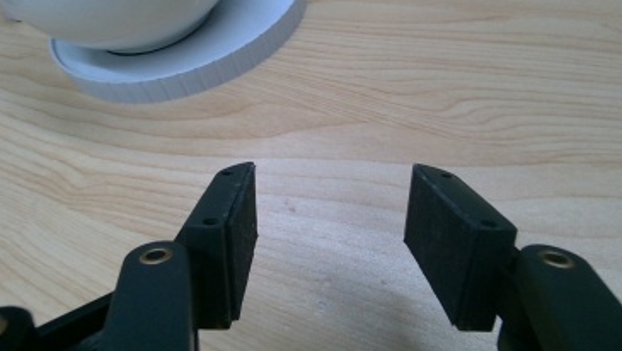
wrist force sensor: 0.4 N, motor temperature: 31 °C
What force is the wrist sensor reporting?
The wrist force sensor is reporting 0.4 N.

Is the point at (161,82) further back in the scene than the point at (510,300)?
Yes.

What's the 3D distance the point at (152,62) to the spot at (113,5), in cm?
My estimate is 4 cm.

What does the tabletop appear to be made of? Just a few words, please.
Light wood, or wood-look laminate

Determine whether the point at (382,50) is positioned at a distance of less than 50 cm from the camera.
Yes.

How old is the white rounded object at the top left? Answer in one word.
Unknown

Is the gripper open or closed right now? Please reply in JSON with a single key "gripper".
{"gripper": "open"}

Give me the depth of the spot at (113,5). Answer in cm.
The spot at (113,5) sits about 16 cm away.

